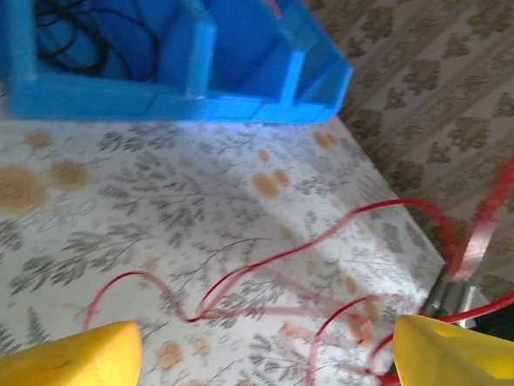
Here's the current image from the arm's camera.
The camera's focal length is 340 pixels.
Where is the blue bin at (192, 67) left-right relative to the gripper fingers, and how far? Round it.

Left by 7 centimetres.

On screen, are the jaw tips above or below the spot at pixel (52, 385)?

Above.

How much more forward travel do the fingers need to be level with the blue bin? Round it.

About 27 centimetres.

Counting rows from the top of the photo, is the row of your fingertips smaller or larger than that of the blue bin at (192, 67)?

Larger.

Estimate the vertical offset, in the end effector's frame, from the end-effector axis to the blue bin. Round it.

Up by 5 centimetres.

